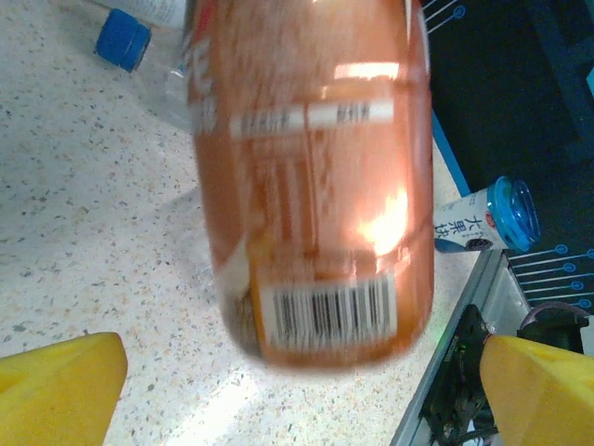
Prompt: With image x growing to the right, if the target is the blue-capped bottle at (128,44) and the gripper is at the blue-labelled bottle at (496,217), is the error (target x minus gripper x) negative or positive?
Response: negative

Prompt: To stop the blue-capped bottle at (128,44) from being pushed sideways into the blue-labelled bottle at (496,217), which side of the blue-capped bottle at (128,44) should a stopper go on, left or right, as the camera sees it?
Response: right

Prompt: To bring the camera into contact with one of the blue-labelled bottle at (496,217) or the blue-capped bottle at (128,44), which needs more travel?
Response: the blue-labelled bottle

Prompt: If a depth map placed the blue-capped bottle at (128,44) at the distance where the blue-labelled bottle at (496,217) really is, would the mapped distance for the blue-capped bottle at (128,44) be too low or too high?
Response: too high

